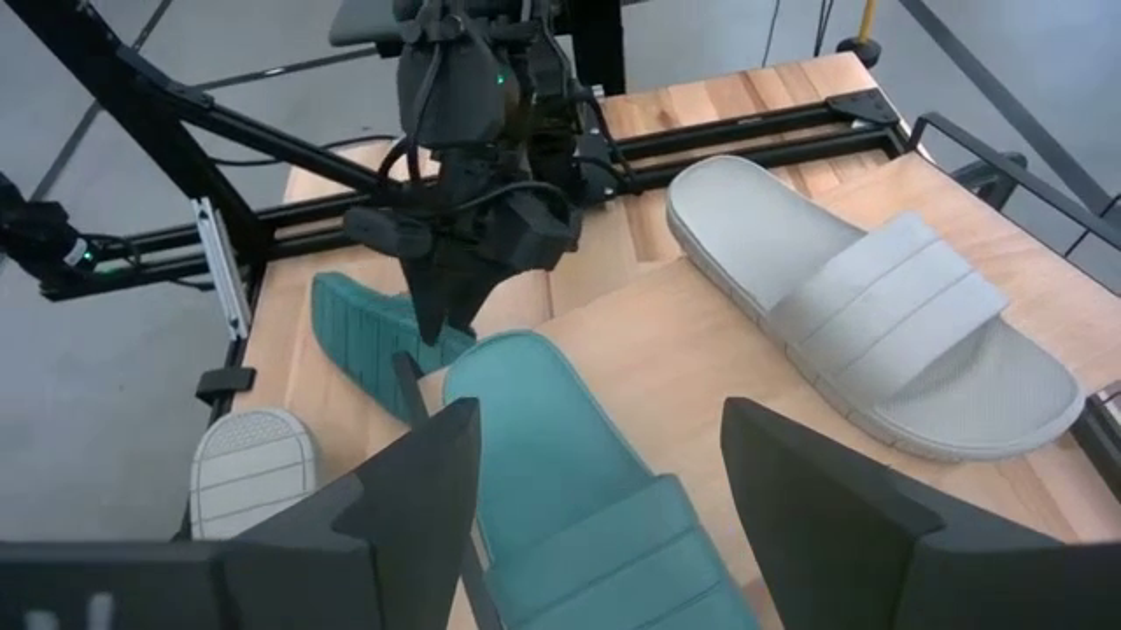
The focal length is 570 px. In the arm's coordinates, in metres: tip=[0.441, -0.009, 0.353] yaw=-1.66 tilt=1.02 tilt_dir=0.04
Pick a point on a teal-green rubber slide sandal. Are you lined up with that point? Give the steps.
Teal-green rubber slide sandal: pixel (598, 543)
Spot straight below the gripper: (655, 590)
Offset right in the image ≈ -0.022 m
Offset up in the image ≈ 0.018 m
Image right, in the arm's axes = (cos(yaw), sin(yaw)) = (cos(-1.66), sin(-1.66)) = (-0.089, -0.996)
Image up, in the arm's axes = (-sin(yaw), cos(yaw)) = (0.996, -0.089)
Move = offset right × image right + offset up × image up = -0.022 × (-0.089, -0.996) + 0.018 × (0.996, -0.089) = (0.020, 0.020) m
Target = tip + move = (0.441, -0.009) + (0.020, 0.020) = (0.461, 0.011) m
Distance to move = √(0.020² + 0.020²) = 0.028 m
Lined up (within 0.02 m)? 0.028 ≥ 0.02, so no
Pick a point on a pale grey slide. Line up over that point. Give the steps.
Pale grey slide: pixel (873, 303)
Spot straight below the gripper: (655, 590)
Offset right in the image ≈ 0.126 m
Offset up in the image ≈ 0.134 m
Image right, in the arm's axes = (cos(yaw), sin(yaw)) = (cos(-1.66), sin(-1.66)) = (-0.089, -0.996)
Image up, in the arm's axes = (-sin(yaw), cos(yaw)) = (0.996, -0.089)
Move = offset right × image right + offset up × image up = 0.126 × (-0.089, -0.996) + 0.134 × (0.996, -0.089) = (0.122, -0.137) m
Target = tip + move = (0.441, -0.009) + (0.122, -0.137) = (0.563, -0.146) m
Distance to move = √(0.122² + (-0.137)²) = 0.183 m
Lined up before moving (within 0.02 m)? 0.183 ≥ 0.02, so no
